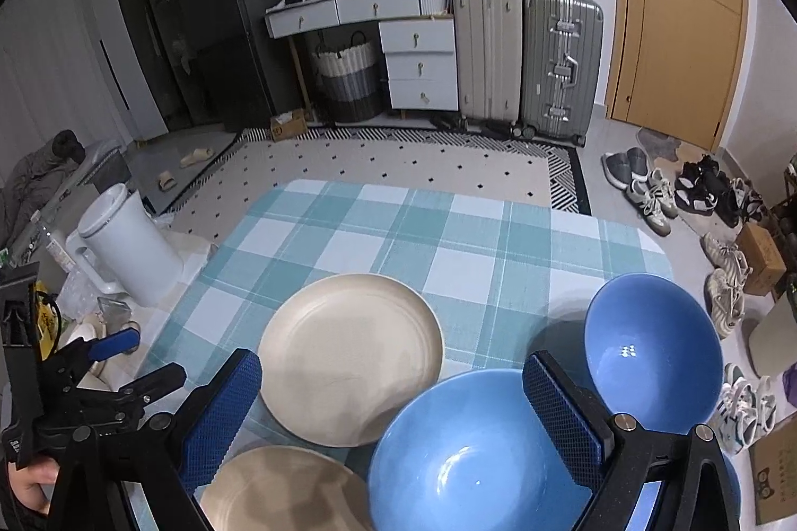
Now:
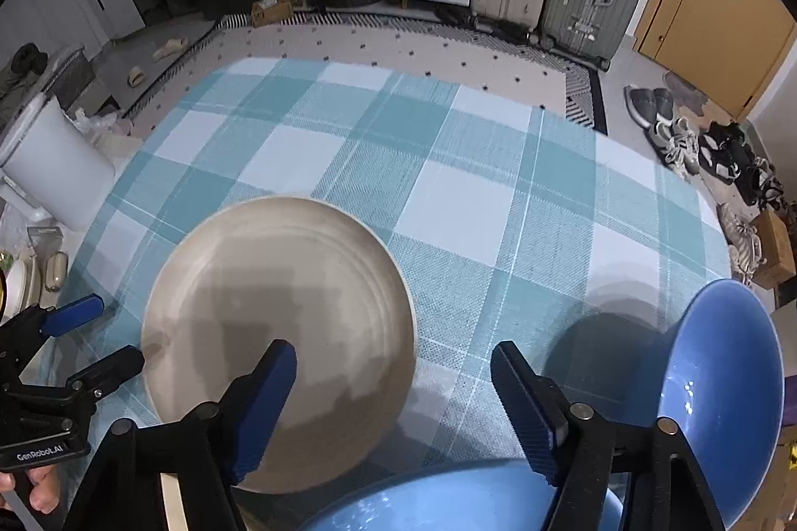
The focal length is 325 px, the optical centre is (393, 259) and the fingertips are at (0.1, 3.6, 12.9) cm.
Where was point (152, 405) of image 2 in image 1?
[269, 419]
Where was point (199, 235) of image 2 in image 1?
[299, 298]
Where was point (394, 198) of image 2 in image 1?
[420, 271]
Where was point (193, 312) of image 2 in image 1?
[300, 350]
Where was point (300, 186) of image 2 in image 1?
[359, 269]
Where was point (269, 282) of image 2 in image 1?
[350, 327]
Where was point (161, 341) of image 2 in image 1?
[277, 371]
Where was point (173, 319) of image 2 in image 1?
[286, 356]
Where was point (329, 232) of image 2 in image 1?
[386, 293]
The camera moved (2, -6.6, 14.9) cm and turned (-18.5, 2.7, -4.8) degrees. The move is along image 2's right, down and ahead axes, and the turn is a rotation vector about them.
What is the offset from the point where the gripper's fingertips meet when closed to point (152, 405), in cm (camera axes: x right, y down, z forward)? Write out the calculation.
In image 1: (269, 419)
Lens distortion: too large to triangulate
Depth ~ 17.2 cm
Right of the camera ~ -17.7 cm
Down from the camera ~ 10.7 cm
Offset = (right, down, depth) - fingertips = (-17.7, 10.7, 17.2) - (0.1, 3.6, 12.9) = (-17.8, 7.1, 4.3) cm
Between the fingers? no
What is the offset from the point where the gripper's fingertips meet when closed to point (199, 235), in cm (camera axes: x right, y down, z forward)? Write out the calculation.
In image 1: (299, 298)
Lens distortion: too large to triangulate
Depth ~ 22.2 cm
Right of the camera ~ -15.2 cm
Down from the camera ~ -2.0 cm
Offset = (right, down, depth) - fingertips = (-15.2, -2.0, 22.2) - (0.1, 3.6, 12.9) = (-15.3, -5.6, 9.3) cm
Between the fingers? no
